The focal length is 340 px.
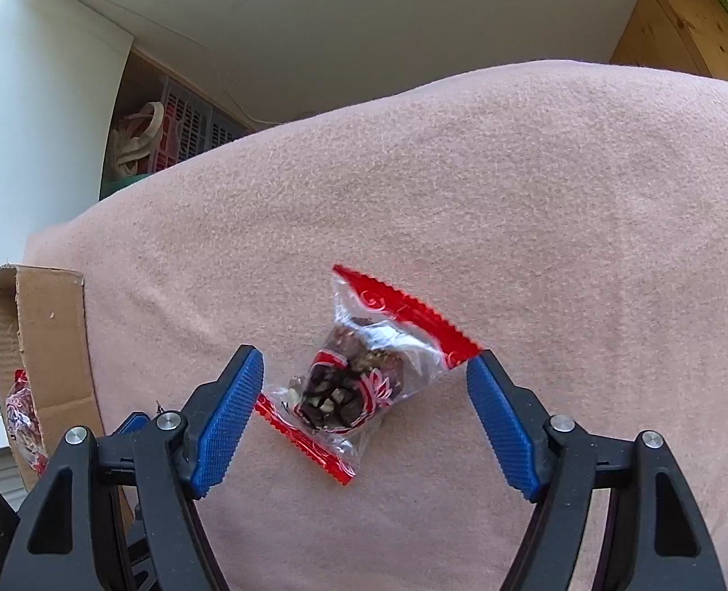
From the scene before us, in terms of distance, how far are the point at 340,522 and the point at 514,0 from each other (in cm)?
70.1

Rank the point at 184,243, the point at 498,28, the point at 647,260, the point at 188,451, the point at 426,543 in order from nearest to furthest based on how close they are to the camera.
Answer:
the point at 188,451
the point at 647,260
the point at 426,543
the point at 184,243
the point at 498,28

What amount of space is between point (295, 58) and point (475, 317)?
0.62 metres

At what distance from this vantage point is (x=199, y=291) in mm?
161

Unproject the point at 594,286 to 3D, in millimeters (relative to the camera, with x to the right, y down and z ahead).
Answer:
(87, -2, 109)

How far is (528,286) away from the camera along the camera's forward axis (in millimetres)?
118

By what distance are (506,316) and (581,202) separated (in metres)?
0.05

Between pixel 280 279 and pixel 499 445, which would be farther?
pixel 280 279

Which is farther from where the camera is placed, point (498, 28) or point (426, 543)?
point (498, 28)

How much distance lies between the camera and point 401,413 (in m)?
0.13

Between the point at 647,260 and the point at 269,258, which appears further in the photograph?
the point at 269,258

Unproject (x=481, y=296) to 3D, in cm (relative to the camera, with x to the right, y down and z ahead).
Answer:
(4.4, 0.1, 12.3)

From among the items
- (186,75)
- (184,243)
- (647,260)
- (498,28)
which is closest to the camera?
(647,260)

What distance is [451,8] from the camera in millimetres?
411

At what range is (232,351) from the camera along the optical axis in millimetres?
156

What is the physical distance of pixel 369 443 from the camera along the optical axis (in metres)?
0.14

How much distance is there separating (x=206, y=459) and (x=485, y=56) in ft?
2.45

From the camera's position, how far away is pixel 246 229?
15.2 centimetres

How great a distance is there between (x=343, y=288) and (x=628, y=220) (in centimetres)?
11.3

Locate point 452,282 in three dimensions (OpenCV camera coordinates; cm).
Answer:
(3.3, -0.5, 12.6)

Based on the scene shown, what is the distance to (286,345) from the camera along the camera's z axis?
0.483ft

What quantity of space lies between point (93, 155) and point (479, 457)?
58.4 centimetres

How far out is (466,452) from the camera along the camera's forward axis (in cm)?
12.6
